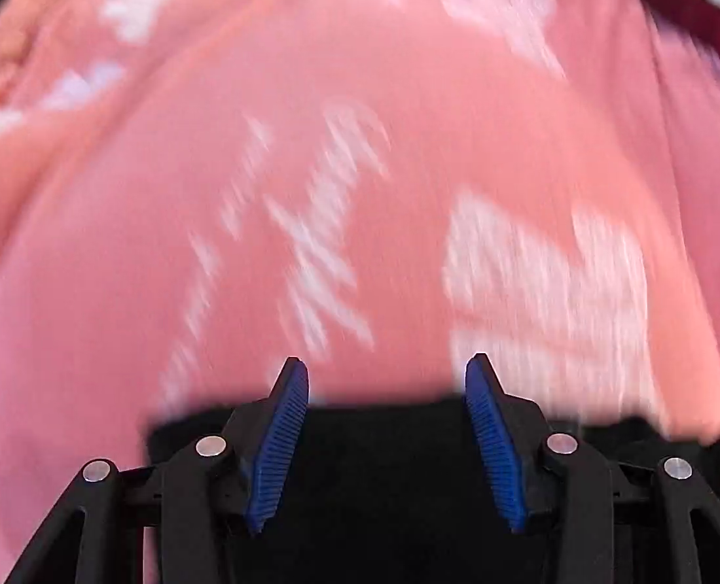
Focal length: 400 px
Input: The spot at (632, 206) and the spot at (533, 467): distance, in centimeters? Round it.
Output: ~41 cm.
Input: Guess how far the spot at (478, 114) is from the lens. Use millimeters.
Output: ~338 mm.
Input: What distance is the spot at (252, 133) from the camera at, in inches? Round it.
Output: ~10 in.
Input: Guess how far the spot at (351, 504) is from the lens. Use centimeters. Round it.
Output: ~16 cm.
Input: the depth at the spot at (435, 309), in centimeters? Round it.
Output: ~22 cm.
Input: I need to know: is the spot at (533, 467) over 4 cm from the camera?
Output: Yes.
